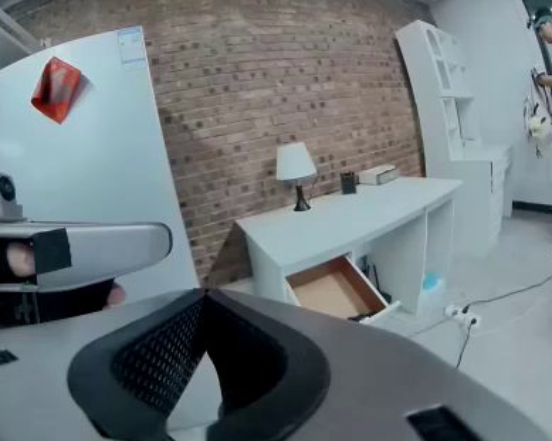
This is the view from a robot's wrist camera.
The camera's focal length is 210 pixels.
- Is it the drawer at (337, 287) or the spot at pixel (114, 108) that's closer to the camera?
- the spot at pixel (114, 108)
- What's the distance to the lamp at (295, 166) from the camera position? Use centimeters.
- approximately 105.4cm
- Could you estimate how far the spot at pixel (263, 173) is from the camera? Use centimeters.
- approximately 122.4cm
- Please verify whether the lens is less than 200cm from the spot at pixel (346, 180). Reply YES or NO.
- YES
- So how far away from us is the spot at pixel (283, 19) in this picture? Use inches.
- approximately 41.3in
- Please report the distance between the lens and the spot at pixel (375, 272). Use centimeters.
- approximately 149.3cm
